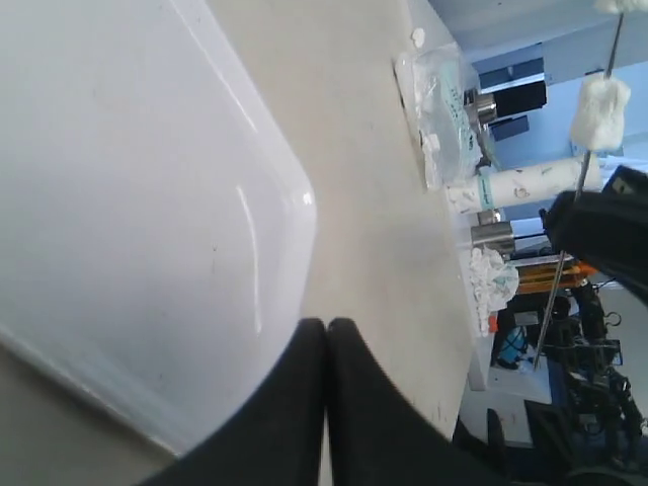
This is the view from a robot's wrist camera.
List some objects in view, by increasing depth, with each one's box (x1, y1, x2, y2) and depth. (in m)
1. white plastic tray: [0, 0, 316, 453]; 0.210 m
2. clear plastic bag: [413, 44, 482, 189]; 0.803 m
3. white paper roll: [447, 155, 602, 214]; 0.882 m
4. crumpled white plastic bag: [470, 248, 519, 337]; 1.065 m

